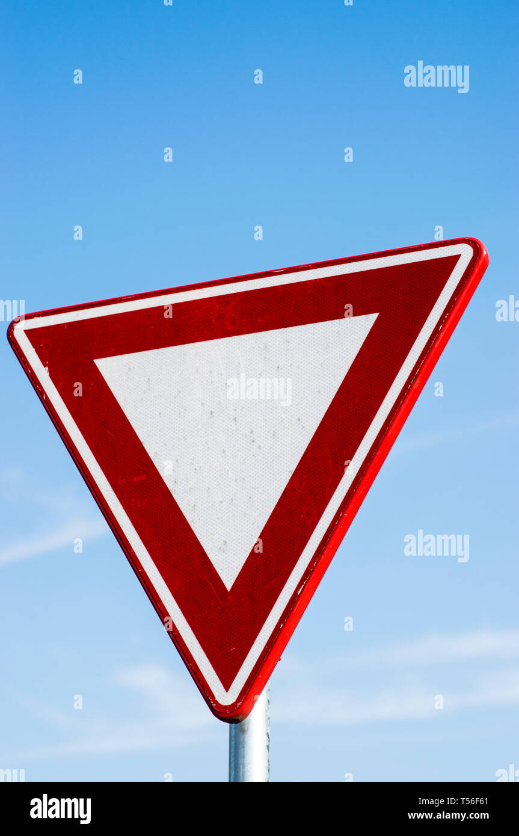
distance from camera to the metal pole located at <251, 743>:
157.2 cm.
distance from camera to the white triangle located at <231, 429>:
166.9 cm.
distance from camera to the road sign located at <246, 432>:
165.9 cm.
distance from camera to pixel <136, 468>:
170.0 cm.
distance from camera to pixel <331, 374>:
167.1 cm.
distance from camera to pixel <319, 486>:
160.2 cm.
